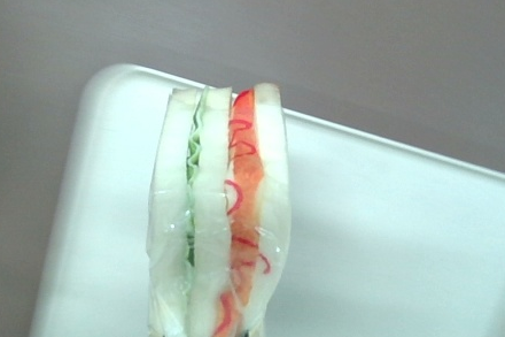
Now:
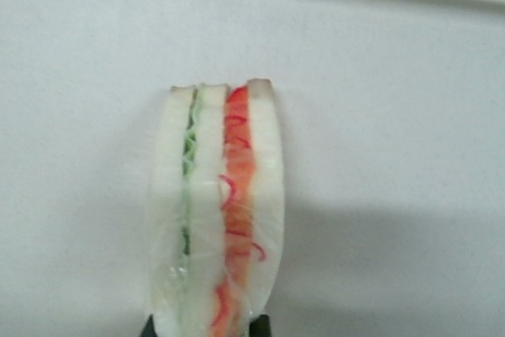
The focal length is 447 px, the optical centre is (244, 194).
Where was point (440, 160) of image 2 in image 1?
[451, 257]
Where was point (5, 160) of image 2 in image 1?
hidden
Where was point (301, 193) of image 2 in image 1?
[368, 263]
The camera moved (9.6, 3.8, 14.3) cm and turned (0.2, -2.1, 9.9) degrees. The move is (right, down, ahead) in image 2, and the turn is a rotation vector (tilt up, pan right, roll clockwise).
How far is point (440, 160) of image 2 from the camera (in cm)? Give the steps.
Same point in image 1: (451, 257)
Lens distortion: small
Without the rotation = (451, 257) rotated by (-0.2, 2.1, -9.9) degrees = (479, 221)
Parallax in y = 221 - 160 = 61 px
Pixels from centre = 221 - 194 = 27 px
Depth = (focal length * move down - pixels from centre * move ahead) / parallax = (447 * 3.8 - 27 * 14.3) / 61 = (1698.6 - 386.1) / 61 = 1312.5 / 61 = 21.5 cm
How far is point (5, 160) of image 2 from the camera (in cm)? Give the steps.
Same point in image 1: hidden, so can't triangulate
Depth by eye: about 21.1 cm
